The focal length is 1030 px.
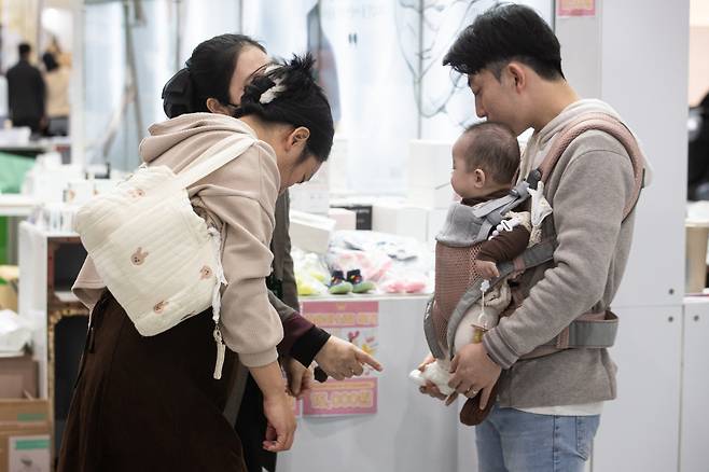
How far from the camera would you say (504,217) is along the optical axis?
2156mm

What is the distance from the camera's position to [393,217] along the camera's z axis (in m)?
4.14

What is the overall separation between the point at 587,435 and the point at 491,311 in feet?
1.05

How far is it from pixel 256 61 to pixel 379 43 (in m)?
2.69

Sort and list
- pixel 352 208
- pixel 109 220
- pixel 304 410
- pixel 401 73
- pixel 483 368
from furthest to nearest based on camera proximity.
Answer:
pixel 401 73, pixel 352 208, pixel 304 410, pixel 483 368, pixel 109 220

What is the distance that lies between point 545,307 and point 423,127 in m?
3.07

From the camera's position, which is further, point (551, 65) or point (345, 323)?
point (345, 323)

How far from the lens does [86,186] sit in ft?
13.6

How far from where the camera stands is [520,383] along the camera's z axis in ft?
6.91

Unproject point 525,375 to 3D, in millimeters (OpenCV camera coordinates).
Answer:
(349, 285, 2109)

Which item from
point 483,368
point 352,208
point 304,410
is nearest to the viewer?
point 483,368

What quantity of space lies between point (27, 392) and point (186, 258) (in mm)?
2630

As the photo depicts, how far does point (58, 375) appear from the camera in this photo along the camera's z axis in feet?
15.4

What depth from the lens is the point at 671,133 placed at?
3.21 m

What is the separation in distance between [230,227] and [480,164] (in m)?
0.69

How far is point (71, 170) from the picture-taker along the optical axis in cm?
535

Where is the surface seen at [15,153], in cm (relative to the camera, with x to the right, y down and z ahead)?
(-325, -79, 992)

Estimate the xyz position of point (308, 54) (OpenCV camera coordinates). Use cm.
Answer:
(-9, -37, 213)

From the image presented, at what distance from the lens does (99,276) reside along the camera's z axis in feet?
6.32

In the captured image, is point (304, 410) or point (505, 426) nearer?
point (505, 426)

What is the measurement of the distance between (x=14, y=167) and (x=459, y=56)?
5778 millimetres

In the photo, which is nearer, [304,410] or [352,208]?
[304,410]

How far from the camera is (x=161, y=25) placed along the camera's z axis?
692cm
